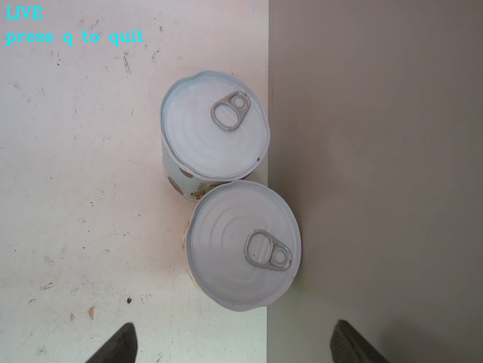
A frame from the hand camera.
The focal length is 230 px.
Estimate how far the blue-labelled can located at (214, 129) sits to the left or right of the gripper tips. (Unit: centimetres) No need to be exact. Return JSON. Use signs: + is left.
{"left_cm": 1}
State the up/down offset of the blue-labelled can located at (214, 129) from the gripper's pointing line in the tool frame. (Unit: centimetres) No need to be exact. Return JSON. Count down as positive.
{"down_cm": -6}
